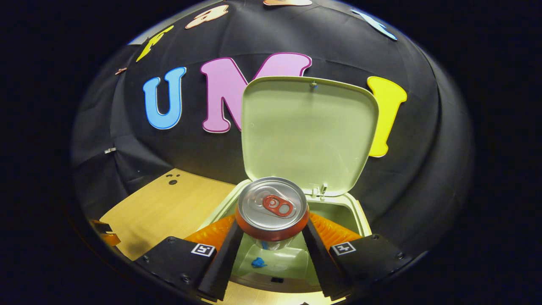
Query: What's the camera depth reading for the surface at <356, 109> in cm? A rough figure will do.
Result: 14 cm
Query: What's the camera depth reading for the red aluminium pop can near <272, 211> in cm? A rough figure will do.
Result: 10 cm
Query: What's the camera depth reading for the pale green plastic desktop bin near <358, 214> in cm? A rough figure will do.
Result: 15 cm
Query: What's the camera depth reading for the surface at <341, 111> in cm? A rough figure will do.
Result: 15 cm
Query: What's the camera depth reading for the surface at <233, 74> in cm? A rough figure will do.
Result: 33 cm
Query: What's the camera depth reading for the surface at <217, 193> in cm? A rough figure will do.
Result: 60 cm
